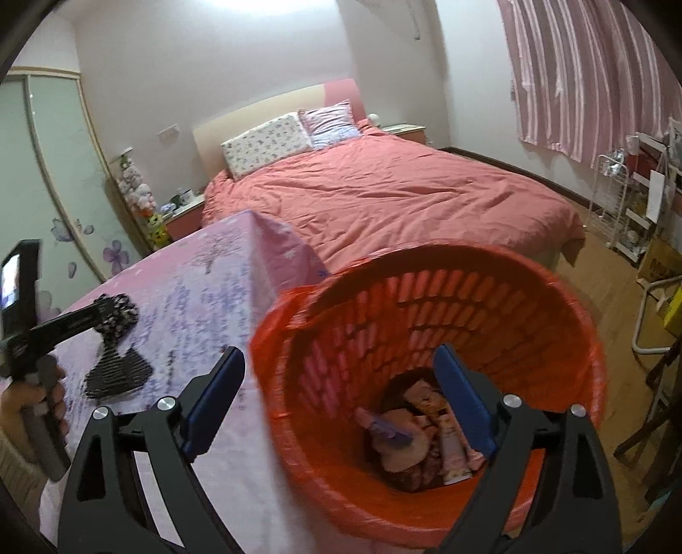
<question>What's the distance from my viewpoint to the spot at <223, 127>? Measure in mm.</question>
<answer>approximately 1793 mm</answer>
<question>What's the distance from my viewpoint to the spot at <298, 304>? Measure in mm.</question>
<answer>approximately 252 mm</answer>
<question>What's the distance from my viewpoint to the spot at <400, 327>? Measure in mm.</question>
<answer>approximately 334 mm</answer>
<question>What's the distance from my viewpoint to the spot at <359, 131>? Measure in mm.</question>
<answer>approximately 2024 mm</answer>
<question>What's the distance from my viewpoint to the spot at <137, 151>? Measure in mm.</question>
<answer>approximately 1610 mm</answer>
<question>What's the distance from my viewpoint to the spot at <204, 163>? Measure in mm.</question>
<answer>approximately 1872 mm</answer>
